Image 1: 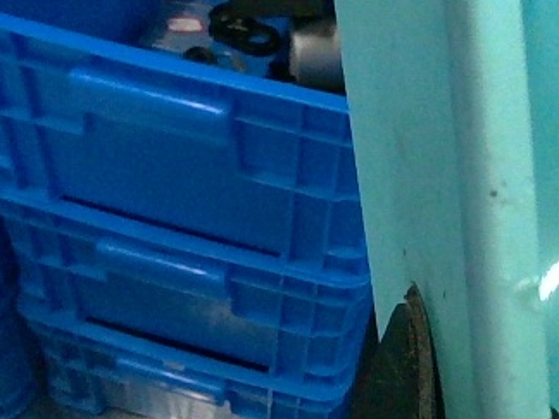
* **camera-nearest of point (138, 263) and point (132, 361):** Point (138, 263)
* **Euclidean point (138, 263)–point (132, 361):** 15.9 cm
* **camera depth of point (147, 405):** 73.0 cm
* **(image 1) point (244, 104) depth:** 41.6 cm
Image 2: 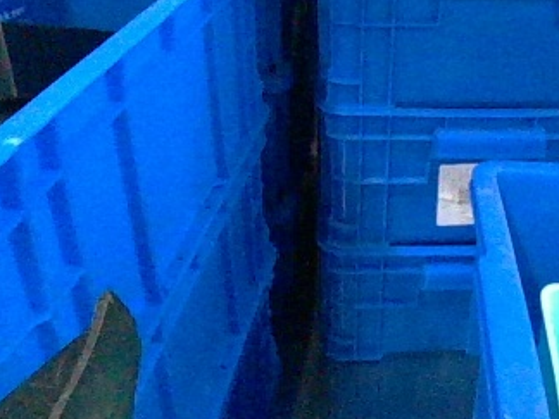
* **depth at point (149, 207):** 39.5 cm
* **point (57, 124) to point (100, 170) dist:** 4.9 cm
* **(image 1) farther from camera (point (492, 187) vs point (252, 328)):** Point (252, 328)
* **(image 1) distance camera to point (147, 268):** 54.2 cm
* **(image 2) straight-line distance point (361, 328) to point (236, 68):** 35.9 cm
